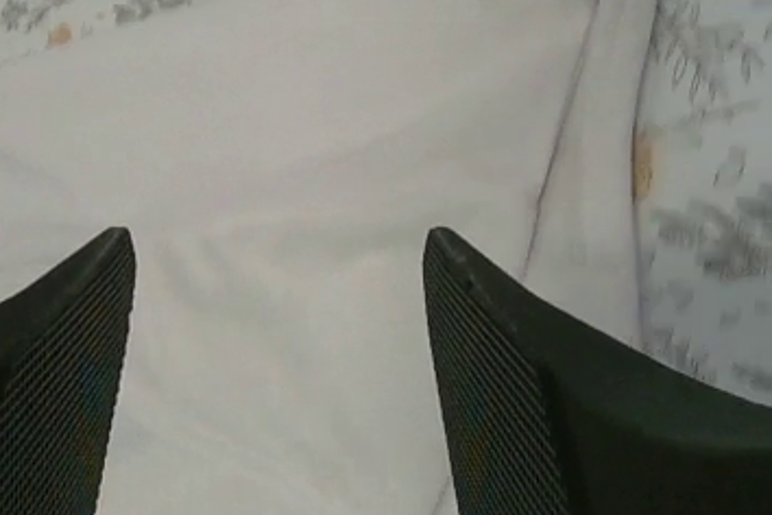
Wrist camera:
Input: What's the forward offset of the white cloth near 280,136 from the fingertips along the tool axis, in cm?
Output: 13.3
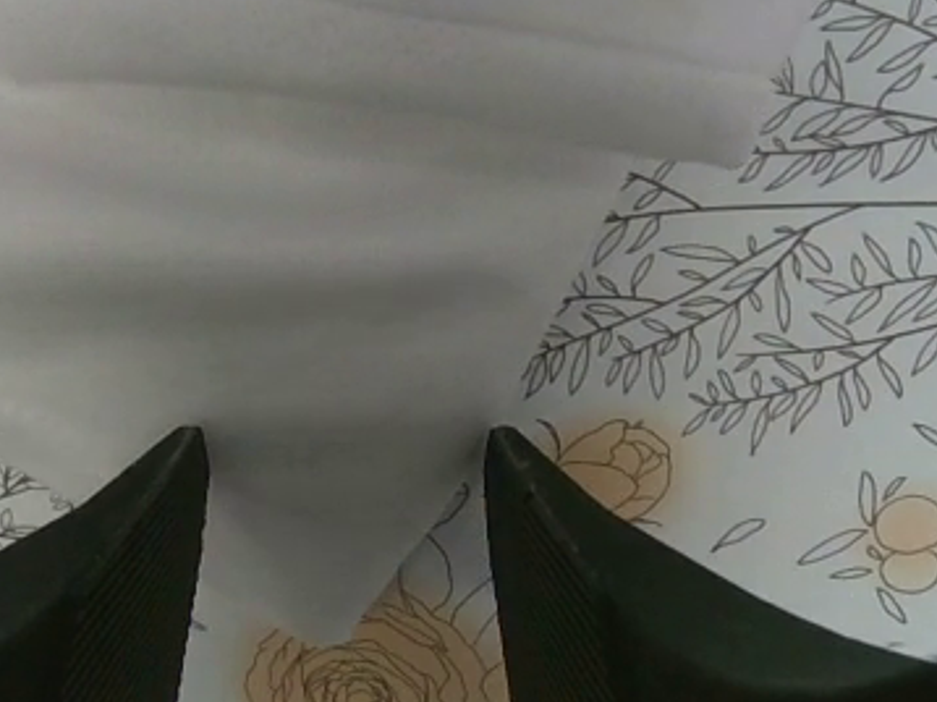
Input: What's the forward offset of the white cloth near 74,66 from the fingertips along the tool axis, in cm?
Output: 3.4
